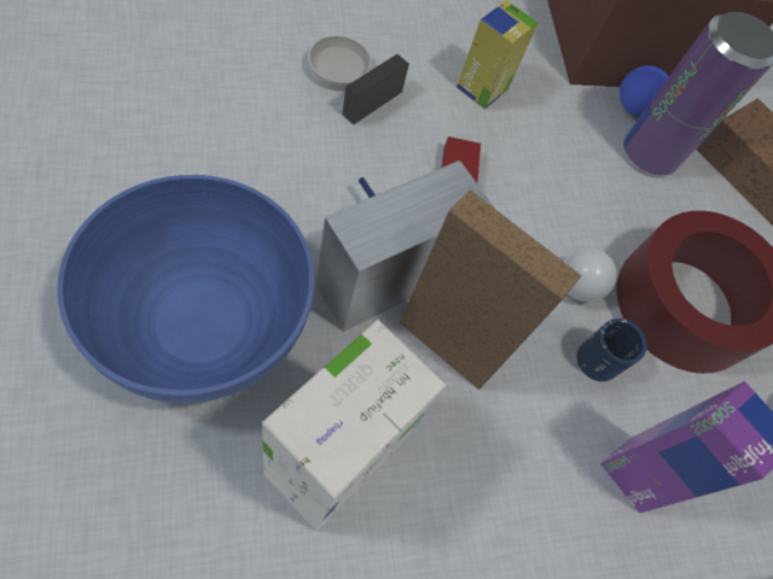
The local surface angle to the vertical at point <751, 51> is 89 deg.
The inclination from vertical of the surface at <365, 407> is 90 deg.
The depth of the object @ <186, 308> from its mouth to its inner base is 0.07 meters.
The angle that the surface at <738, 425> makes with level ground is 0 deg.
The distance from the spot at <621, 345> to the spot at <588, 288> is 0.05 meters.
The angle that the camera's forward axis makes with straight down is 28 deg.
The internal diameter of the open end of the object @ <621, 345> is 0.03 meters.
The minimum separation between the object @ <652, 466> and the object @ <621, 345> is 0.04 meters.
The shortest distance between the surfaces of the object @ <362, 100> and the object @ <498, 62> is 0.05 meters.
